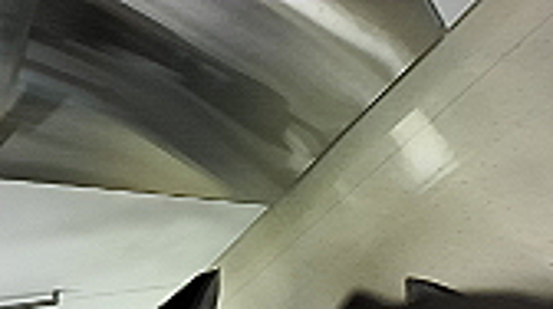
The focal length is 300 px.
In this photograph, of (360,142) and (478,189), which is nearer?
(478,189)

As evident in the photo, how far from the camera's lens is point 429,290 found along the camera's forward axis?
126 millimetres

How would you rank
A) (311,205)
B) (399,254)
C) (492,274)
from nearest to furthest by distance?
(492,274) < (399,254) < (311,205)

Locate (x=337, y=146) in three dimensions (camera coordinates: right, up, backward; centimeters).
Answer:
(19.1, 2.5, -92.3)

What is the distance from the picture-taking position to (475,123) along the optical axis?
0.689 meters

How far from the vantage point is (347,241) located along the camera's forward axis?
84.2 cm

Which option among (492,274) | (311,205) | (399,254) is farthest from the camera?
(311,205)

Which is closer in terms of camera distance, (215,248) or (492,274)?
(492,274)

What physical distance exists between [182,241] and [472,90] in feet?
2.771

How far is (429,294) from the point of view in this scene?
0.392ft

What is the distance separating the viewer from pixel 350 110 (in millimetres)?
750

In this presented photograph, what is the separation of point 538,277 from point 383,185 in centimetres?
35.1

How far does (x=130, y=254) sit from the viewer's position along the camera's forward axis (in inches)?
31.20

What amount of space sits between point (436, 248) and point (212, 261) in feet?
2.339

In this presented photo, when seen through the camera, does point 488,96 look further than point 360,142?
No

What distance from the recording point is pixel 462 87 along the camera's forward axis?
71.7 centimetres

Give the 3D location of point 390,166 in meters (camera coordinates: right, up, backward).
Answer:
(0.308, -0.032, -0.802)

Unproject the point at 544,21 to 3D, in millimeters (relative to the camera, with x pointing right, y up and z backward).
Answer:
(576, 286, -636)

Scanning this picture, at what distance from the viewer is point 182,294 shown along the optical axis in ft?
0.415

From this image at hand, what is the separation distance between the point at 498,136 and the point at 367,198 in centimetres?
33.6

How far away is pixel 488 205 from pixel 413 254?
20.3 centimetres

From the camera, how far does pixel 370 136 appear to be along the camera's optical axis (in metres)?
0.853

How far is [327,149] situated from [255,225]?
1.329 feet
